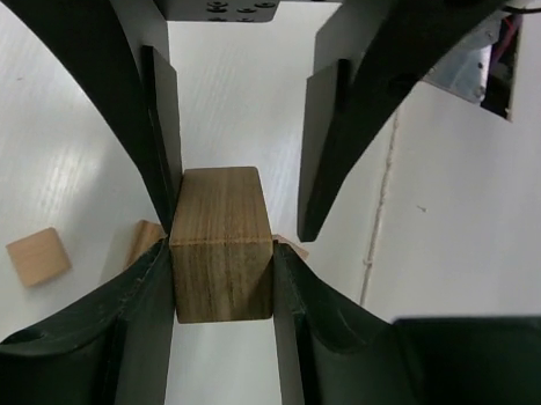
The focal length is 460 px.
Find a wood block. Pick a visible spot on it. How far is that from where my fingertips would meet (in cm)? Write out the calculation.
Where the fingertips would meet: pixel (223, 252), depth ≈ 14.9 cm
Wood block: pixel (220, 236), depth ≈ 13.4 cm
Forward = object depth − fingertip depth = 13.4 − 14.9 = -1.5 cm
Right of the fingertips ≈ 0.0 cm
Down from the fingertips ≈ -0.7 cm
Straight-line distance = √(forward² + right² + down²) = √((-1.5)² + 0.0² + (-0.7)²) = 1.7 cm
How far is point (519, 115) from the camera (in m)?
0.468
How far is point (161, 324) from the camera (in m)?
0.116
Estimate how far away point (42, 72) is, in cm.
32.7
